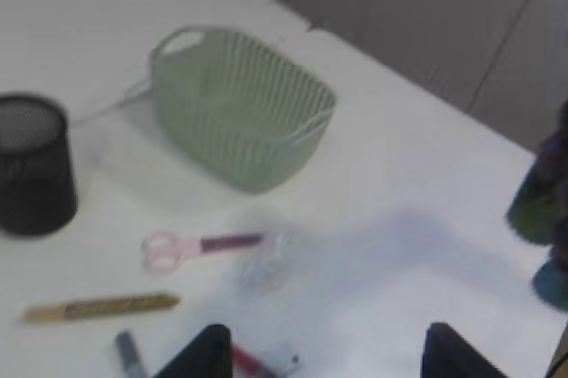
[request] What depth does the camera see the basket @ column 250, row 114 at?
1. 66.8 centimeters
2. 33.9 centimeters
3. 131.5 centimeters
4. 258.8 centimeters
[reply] 1.
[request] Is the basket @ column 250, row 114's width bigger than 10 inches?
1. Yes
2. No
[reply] 2.
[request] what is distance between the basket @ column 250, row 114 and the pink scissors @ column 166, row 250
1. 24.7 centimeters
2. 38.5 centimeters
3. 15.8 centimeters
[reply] 1.
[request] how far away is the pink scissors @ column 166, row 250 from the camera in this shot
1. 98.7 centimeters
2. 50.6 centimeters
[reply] 2.
